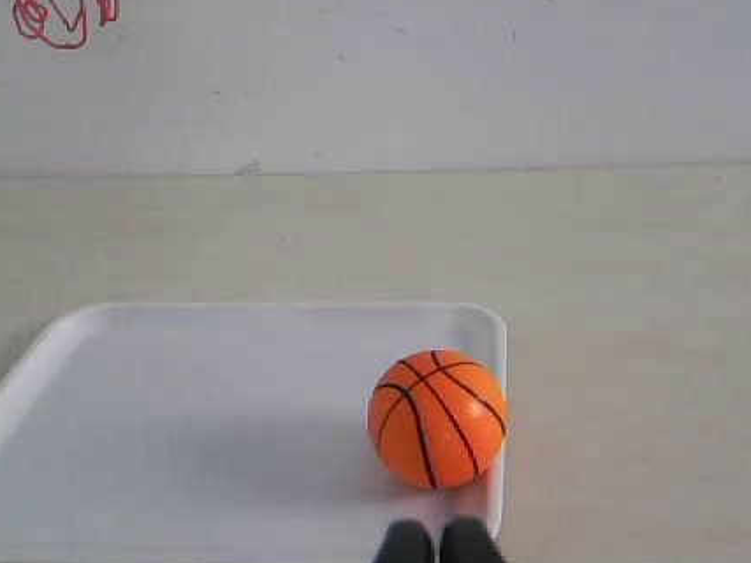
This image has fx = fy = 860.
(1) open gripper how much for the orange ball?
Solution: 5.9 cm
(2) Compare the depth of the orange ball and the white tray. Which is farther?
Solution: The white tray
